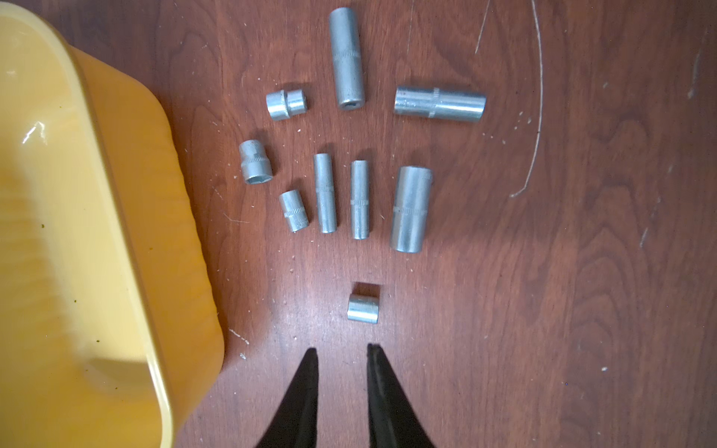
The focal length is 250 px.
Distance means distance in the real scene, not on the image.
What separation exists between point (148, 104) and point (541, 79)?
0.768 feet

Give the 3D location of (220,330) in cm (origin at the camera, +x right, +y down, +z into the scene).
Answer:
(-9.4, 7.6, 18.6)

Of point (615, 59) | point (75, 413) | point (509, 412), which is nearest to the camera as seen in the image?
point (615, 59)

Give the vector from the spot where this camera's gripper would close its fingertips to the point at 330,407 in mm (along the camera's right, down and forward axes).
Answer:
(-13, 76, 88)

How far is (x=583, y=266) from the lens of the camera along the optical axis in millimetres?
145

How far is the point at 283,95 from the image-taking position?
15.1 centimetres

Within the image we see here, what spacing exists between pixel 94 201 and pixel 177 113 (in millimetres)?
96

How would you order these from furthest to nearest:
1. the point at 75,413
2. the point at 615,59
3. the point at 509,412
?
the point at 75,413 > the point at 509,412 > the point at 615,59

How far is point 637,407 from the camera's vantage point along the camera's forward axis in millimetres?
149

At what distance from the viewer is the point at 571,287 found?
147 mm

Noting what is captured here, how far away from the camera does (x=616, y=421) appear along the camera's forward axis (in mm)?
152

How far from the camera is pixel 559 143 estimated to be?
14.0cm

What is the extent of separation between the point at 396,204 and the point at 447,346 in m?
0.095

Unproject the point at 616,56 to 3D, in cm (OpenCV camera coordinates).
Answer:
(14.0, -8.0, 13.1)

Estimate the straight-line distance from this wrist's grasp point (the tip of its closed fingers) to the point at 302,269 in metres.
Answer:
0.088

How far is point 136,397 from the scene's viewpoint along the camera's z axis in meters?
0.201

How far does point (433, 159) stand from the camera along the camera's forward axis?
0.152 meters

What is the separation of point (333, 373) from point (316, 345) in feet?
0.074

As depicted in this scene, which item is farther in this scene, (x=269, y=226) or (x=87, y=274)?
(x=87, y=274)

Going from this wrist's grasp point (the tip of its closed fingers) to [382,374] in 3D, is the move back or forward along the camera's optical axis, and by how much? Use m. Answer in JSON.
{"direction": "back", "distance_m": 0.018}

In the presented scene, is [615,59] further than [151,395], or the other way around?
[151,395]

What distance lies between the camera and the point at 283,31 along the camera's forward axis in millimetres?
159

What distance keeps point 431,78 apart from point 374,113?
0.037 metres

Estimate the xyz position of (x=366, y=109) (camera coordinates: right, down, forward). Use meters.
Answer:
(0.011, -0.064, 0.156)

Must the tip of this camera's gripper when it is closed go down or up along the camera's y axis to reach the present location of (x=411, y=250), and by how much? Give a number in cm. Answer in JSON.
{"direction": "up", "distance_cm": 3.5}

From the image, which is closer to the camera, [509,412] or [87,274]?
[509,412]

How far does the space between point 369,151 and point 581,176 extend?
12.0 cm
